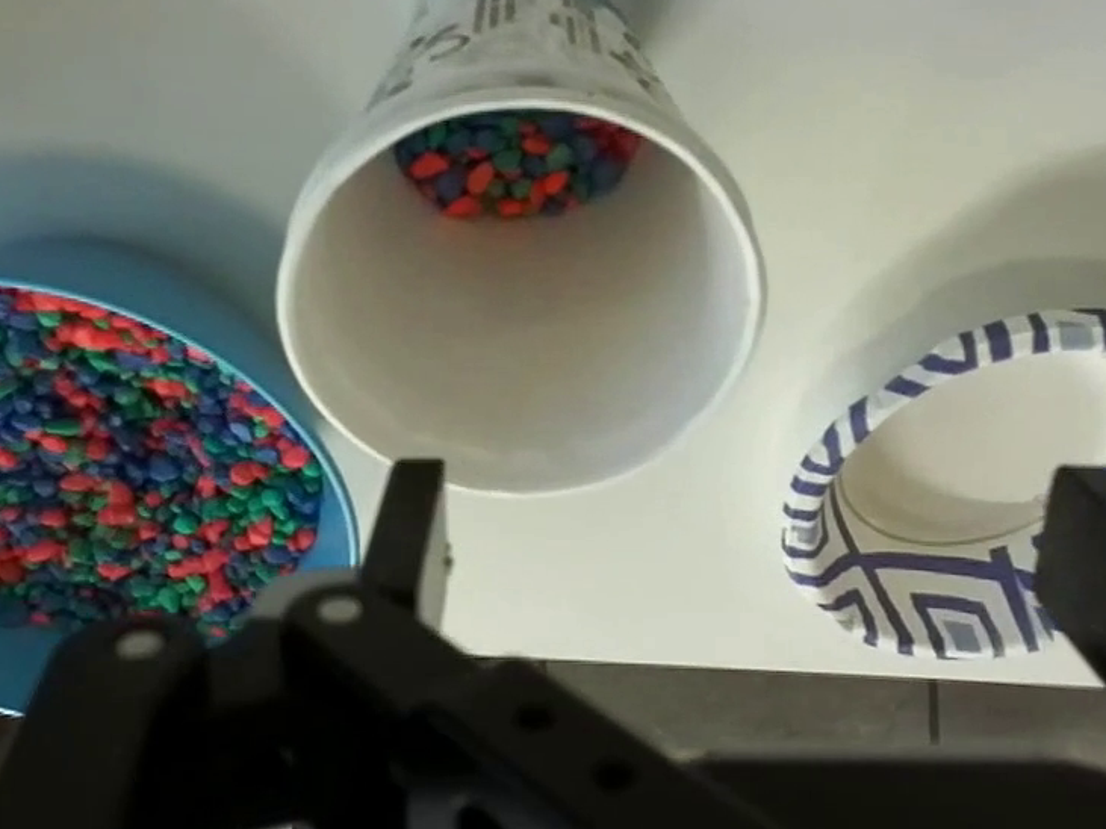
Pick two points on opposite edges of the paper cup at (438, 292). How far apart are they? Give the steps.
True span ≈ 8.6 cm
Edges: (303, 385), (686, 123)
Apparent span = √((686 − 303)² + (385 − 123)²) = 464 px
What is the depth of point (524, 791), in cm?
8.3
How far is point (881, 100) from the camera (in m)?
0.31
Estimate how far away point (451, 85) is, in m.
0.19
